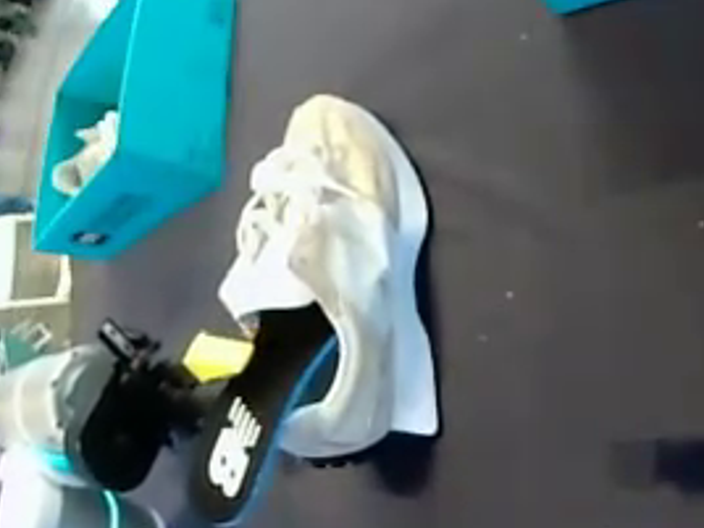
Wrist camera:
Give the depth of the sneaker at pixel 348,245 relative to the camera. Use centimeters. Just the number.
36.6
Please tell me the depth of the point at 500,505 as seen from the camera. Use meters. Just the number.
0.326
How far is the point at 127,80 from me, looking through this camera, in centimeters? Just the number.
55.2
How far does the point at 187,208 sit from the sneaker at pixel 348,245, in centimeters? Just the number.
37.8
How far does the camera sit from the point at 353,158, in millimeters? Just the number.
396
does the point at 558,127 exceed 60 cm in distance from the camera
no
